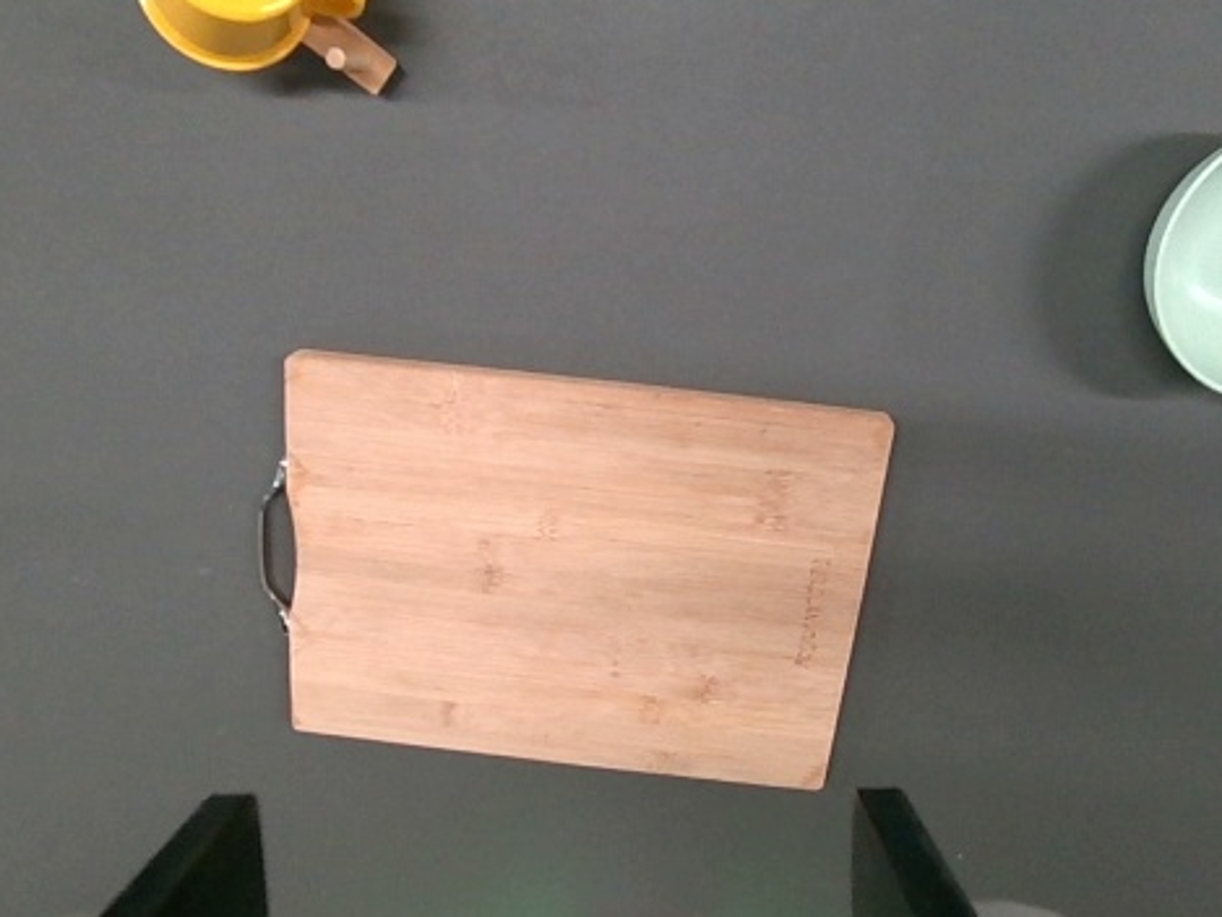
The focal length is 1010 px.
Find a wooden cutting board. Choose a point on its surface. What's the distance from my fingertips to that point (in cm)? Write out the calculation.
Where the fingertips would meet: pixel (561, 856), depth ~ 16.4 cm
Wooden cutting board: pixel (561, 569), depth ~ 57.6 cm
Forward = object depth - fingertip depth = 57.6 - 16.4 = 41.2 cm
Right of the fingertips ~ -2.6 cm
Down from the fingertips ~ -0.8 cm
Total distance = sqrt(forward**2 + right**2 + down**2) = sqrt(41.2**2 + (-2.6)**2 + (-0.8)**2) = 41.3 cm
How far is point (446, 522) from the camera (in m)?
0.57
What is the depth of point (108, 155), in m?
0.53
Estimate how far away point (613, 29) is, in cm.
49.7
